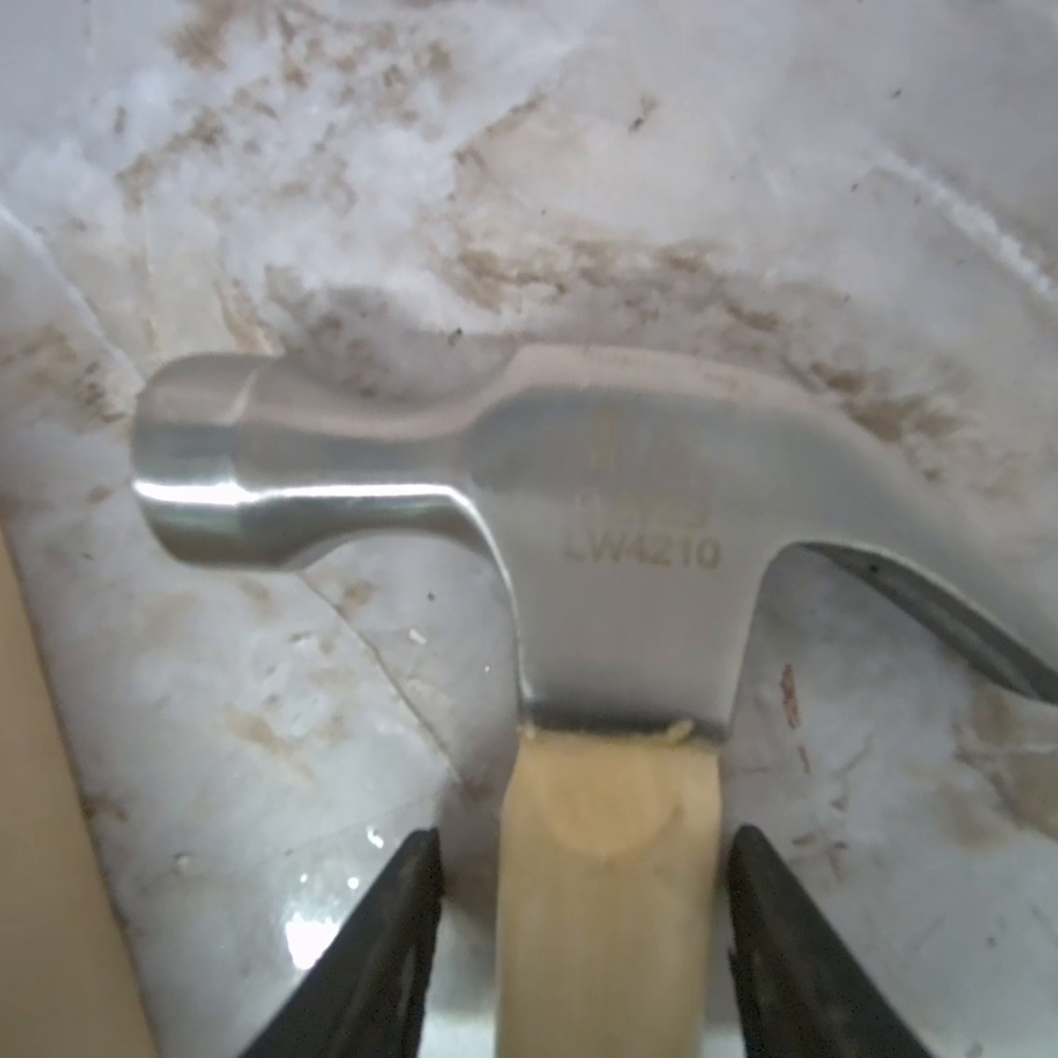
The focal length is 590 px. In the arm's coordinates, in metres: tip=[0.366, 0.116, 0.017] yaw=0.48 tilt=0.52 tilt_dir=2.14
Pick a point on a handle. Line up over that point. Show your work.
Handle: at (612, 806)
Going straight down, the gripper lands at: (588, 864)
Error right in the image ≈ 0.004 m
Error up in the image ≈ 0.018 m
Image right, in the arm's axes = (cos(yaw), sin(yaw)) = (cos(0.48), sin(0.48)) = (0.887, 0.462)
Image up, in the arm's axes = (-sin(yaw), cos(yaw)) = (-0.462, 0.887)
Move = error right * image right + error up * image up = 0.004 * (0.887, 0.462) + 0.018 * (-0.462, 0.887) = (-0.005, 0.018) m
New position = tip + move = (0.366, 0.116) + (-0.005, 0.018) = (0.361, 0.134) m
Length of the move = sqrt((-0.005)^2 + 0.018^2) = 0.019 m
Lined up to begin with (within 0.02 m)? 0.019 < 0.02, so yes
